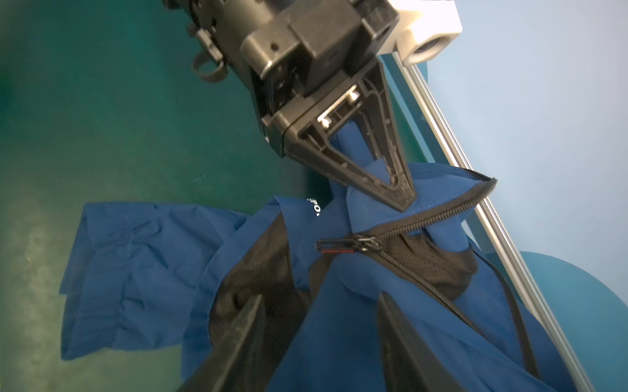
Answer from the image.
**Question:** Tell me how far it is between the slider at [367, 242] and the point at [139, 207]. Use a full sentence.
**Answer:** distance from the slider at [367, 242] to the point at [139, 207] is roughly 22 centimeters

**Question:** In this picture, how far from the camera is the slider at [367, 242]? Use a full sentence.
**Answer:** The slider at [367, 242] lies at roughly 14 centimeters from the camera.

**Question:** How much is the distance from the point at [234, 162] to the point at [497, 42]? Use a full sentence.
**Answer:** The vector from the point at [234, 162] to the point at [497, 42] has a length of 57 centimeters.

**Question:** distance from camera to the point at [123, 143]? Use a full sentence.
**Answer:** Relative to the camera, the point at [123, 143] sits at a depth of 25 centimeters.

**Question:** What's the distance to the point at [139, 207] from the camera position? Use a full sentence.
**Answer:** Relative to the camera, the point at [139, 207] sits at a depth of 22 centimeters.

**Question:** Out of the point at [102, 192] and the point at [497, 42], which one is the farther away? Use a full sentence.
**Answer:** Out of the point at [102, 192] and the point at [497, 42], the one further from the camera is the point at [497, 42].

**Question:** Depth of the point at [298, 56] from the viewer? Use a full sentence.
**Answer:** From where the picture was taken, the point at [298, 56] is about 9 centimeters away.

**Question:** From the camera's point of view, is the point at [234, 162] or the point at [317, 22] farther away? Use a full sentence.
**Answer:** Comparing how far the point at [317, 22] and the point at [234, 162] are from the camera, the farther is the point at [234, 162].

